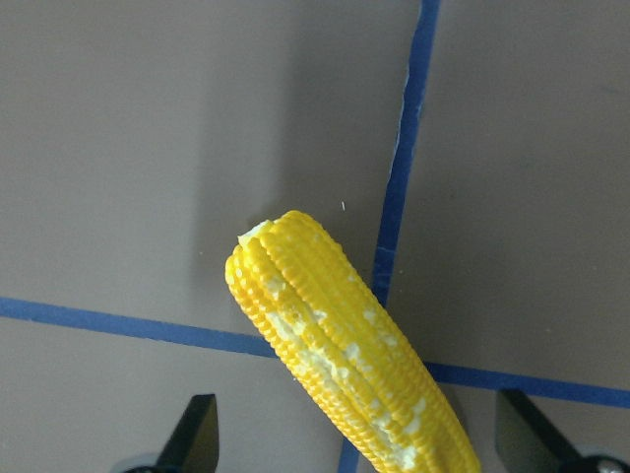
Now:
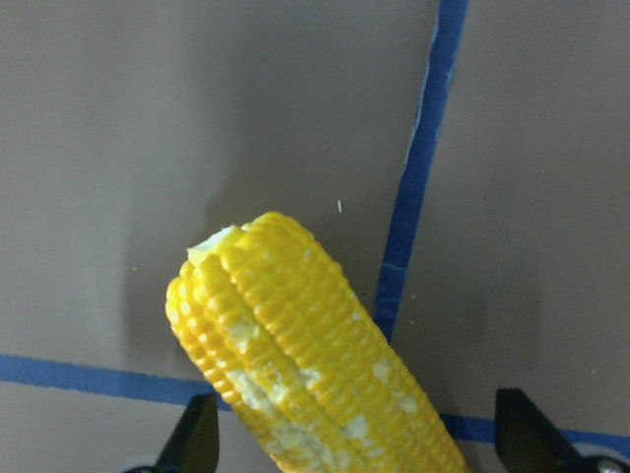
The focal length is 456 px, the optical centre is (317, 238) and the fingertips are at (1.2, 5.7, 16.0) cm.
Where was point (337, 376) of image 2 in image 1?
[337, 316]
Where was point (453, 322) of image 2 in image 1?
[433, 291]
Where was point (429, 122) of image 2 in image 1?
[406, 143]
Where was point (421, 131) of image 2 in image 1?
[401, 149]
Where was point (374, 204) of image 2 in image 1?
[368, 204]
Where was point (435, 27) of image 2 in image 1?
[407, 75]
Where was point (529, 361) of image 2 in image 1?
[495, 320]
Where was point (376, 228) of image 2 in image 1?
[371, 221]
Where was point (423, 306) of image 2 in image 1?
[409, 279]
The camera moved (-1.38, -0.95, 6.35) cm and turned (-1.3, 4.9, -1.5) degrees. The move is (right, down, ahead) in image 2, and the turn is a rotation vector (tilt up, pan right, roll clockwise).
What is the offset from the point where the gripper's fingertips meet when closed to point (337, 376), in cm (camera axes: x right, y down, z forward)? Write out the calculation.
Same point in image 1: (337, 316)
Lens distortion: small
With the camera's turn undone = (337, 316) rotated by (1.3, -4.9, 1.5) degrees = (296, 305)
Parallax in y = 305 - 376 = -71 px
Pixels from centre = 305 - 238 = 67 px
Depth = (focal length * move down - pixels from centre * move ahead) / parallax = (456 * (-0.95) - 67 * 6.35) / (-71) = (-433.2 - 425.45) / (-71) = -858.65 / (-71) = 12.1 cm
Right of the camera = (x - centre x) * depth / focal length = (337 - 317) * 12.1 / 456 = 0.5 cm
Down from the camera = (y - centre y) * depth / focal length = (376 - 238) * 12.1 / 456 = 3.7 cm
Offset = (right, down, depth) - fingertips = (0.5, 3.7, 12.1) - (1.2, 5.7, 16.0) = (-0.7, -2.0, -3.9) cm
Would the fingertips close on that exact spot? no
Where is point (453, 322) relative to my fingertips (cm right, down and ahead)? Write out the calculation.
Same point in image 1: (433, 291)
Lens distortion: small
With the camera's turn undone = (433, 291) rotated by (1.3, -4.9, 1.5) degrees = (391, 282)
Parallax in x = 391 - 453 = -62 px
Pixels from centre = 391 - 317 = 74 px
Depth = (focal length * move right - pixels from centre * move ahead) / parallax = (456 * (-1.38) - 74 * 6.35) / (-62) = (-629.28 - 469.9) / (-62) = -1099.18 / (-62) = 17.7 cm
Right of the camera = (x - centre x) * depth / focal length = (453 - 317) * 17.7 / 456 = 5.3 cm
Down from the camera = (y - centre y) * depth / focal length = (322 - 238) * 17.7 / 456 = 3.3 cm
Offset = (right, down, depth) - fingertips = (5.3, 3.3, 17.7) - (1.2, 5.7, 16.0) = (4.1, -2.4, 1.7) cm
Would the fingertips close on that exact spot? no
